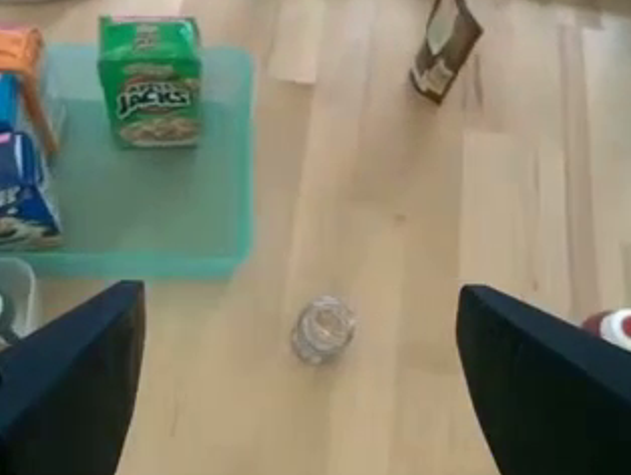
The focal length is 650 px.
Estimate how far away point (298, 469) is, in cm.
47.0
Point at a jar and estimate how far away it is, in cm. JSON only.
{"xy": [324, 329], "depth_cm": 45.6}
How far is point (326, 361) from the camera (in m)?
0.50
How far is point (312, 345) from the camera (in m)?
0.47
